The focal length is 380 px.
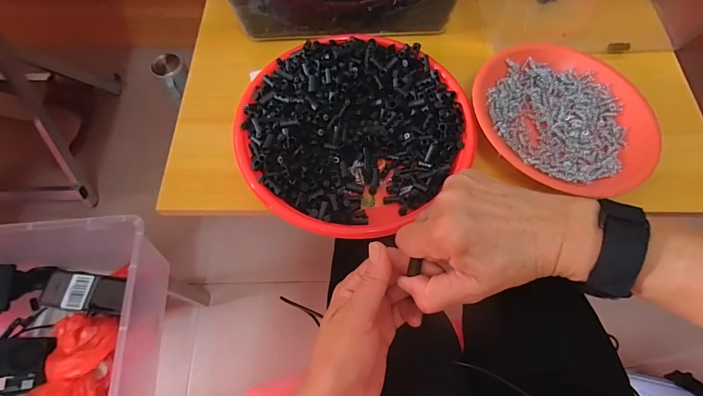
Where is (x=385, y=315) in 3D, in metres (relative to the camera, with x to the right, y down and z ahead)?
(0.028, 0.096, 0.308)

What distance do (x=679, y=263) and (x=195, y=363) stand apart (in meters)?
0.840

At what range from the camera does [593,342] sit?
16.87 inches

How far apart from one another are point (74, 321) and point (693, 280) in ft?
2.250

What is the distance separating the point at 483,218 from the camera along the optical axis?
23.1 cm

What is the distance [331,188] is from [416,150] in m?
0.097

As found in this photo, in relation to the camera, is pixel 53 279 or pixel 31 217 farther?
pixel 31 217

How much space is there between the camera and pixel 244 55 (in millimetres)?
462

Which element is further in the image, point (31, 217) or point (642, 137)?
point (31, 217)

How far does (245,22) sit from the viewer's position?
1.464 ft

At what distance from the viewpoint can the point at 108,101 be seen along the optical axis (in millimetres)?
1080

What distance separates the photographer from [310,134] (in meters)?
0.385

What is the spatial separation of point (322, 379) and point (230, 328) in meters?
0.678

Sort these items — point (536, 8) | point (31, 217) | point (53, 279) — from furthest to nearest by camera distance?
point (31, 217)
point (53, 279)
point (536, 8)

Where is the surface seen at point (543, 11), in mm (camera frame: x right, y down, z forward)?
(259, -252, 498)

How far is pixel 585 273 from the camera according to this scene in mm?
224

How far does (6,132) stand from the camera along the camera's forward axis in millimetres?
896

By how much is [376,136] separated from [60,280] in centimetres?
54.1

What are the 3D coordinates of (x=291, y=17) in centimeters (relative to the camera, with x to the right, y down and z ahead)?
(-6.8, -20.8, 44.0)

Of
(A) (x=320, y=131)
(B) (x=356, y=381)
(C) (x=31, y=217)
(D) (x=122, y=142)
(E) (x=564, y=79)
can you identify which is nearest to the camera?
(B) (x=356, y=381)

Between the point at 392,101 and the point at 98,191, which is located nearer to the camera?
the point at 392,101

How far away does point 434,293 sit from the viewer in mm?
249

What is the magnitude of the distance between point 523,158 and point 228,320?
0.723m
